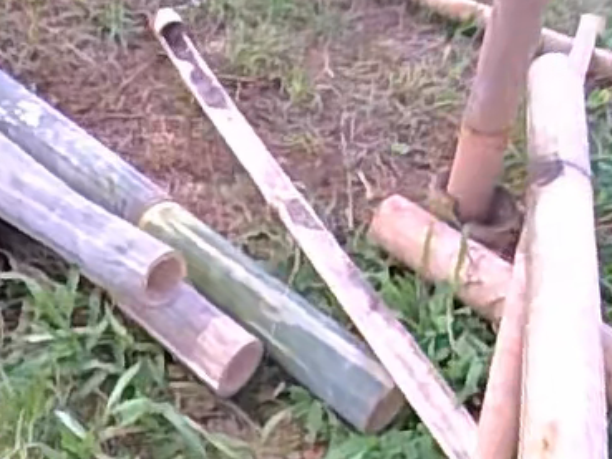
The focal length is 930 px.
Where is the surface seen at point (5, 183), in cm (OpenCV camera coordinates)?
(-30.3, -4.7, 92.0)

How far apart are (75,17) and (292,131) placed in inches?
15.88

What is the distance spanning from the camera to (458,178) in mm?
979

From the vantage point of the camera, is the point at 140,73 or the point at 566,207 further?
the point at 140,73

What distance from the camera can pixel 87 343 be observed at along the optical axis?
2.871ft

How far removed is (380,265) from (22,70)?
607 mm

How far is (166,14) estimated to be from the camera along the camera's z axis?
137.9 cm

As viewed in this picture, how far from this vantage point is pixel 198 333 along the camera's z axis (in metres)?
0.848

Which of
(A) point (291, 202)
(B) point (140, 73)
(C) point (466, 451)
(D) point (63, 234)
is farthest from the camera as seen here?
(B) point (140, 73)

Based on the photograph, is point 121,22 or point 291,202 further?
point 121,22

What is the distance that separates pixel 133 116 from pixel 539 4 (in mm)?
562

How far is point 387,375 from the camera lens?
2.697ft

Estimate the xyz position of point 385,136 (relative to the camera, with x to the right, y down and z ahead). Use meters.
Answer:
(0.105, -0.124, 1.247)

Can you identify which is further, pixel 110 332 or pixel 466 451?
pixel 110 332

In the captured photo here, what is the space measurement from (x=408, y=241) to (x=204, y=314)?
0.752 feet

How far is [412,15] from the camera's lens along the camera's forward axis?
1558 mm

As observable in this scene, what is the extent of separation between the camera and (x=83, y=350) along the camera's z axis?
873 millimetres

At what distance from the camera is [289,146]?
47.30 inches

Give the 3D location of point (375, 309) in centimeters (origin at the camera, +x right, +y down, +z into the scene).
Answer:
(6.6, 7.6, 89.5)

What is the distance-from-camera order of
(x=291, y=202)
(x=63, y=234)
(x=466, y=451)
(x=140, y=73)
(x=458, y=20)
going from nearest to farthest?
(x=466, y=451), (x=63, y=234), (x=291, y=202), (x=140, y=73), (x=458, y=20)

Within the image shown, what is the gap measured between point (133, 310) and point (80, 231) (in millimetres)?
91

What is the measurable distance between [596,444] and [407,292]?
0.951ft

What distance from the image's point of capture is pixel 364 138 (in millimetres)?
1238
